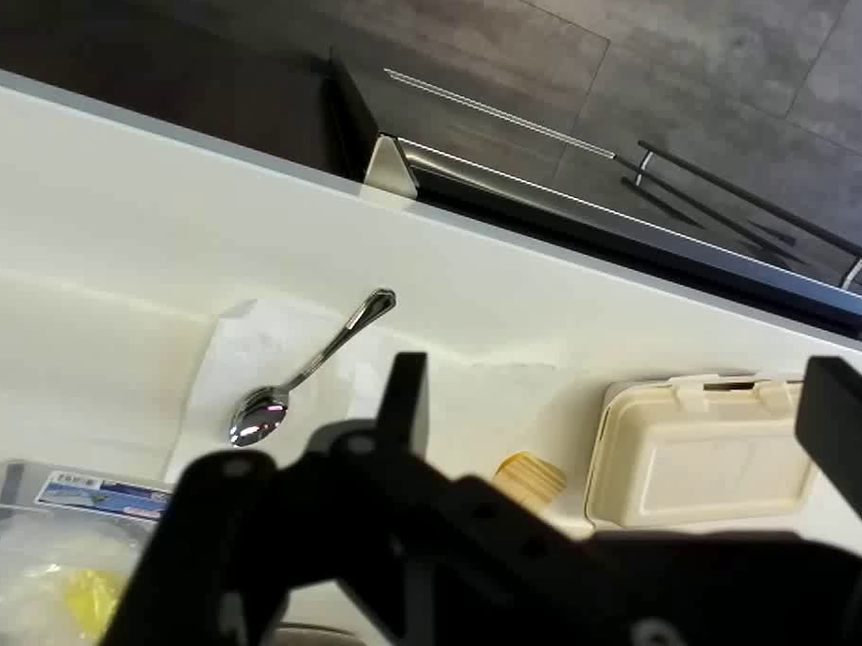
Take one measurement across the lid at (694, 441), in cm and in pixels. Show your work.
Real size ≈ 13.3 cm
Endpoints: (687, 377), (703, 521)
Size in the image = √((703 - 687)² + (521 - 377)²) = 145 px
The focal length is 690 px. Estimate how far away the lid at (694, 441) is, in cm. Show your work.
Depth = focal length × real size / size in the image = 690 × 13.3 / 145 = 63.3 cm
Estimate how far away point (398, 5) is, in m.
1.35
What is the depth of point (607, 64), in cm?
149.8
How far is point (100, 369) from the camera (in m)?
0.51
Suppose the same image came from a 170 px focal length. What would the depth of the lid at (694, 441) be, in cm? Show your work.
Depth = focal length × real size / size in the image = 170 × 13.3 / 145 = 15.6 cm
